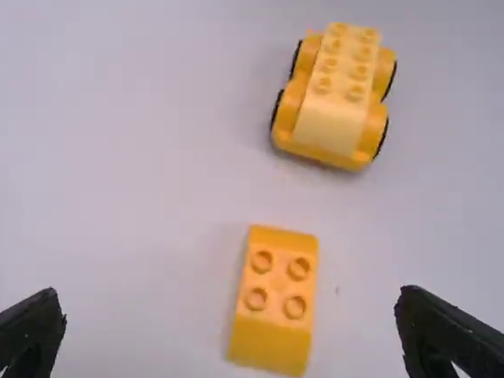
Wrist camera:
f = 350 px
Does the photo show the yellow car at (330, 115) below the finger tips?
no
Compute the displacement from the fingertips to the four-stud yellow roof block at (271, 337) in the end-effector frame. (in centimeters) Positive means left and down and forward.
(-1.6, +4.4, +2.6)
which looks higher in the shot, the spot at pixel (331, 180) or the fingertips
the spot at pixel (331, 180)
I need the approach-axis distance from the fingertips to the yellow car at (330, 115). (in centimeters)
10.0
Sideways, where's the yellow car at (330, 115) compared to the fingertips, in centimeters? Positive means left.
-5.0
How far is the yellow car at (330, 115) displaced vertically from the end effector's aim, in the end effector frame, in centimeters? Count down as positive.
-2.6
